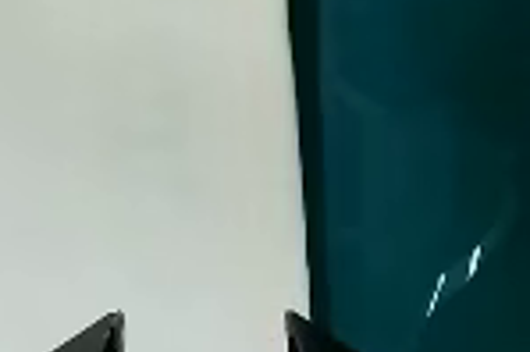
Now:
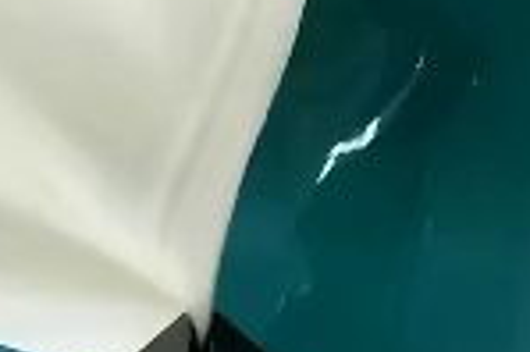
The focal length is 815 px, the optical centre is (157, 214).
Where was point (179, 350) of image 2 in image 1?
on the gripper
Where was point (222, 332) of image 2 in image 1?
on the gripper
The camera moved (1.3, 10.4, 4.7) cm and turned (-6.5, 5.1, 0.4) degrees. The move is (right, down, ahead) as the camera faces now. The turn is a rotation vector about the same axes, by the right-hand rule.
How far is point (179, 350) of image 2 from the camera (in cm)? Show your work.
In image 1: it moves with the camera, so can't triangulate
Depth by eye ≈ 14.5 cm
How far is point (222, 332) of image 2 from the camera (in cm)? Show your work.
In image 1: it moves with the camera, so can't triangulate
Depth by eye ≈ 15.3 cm
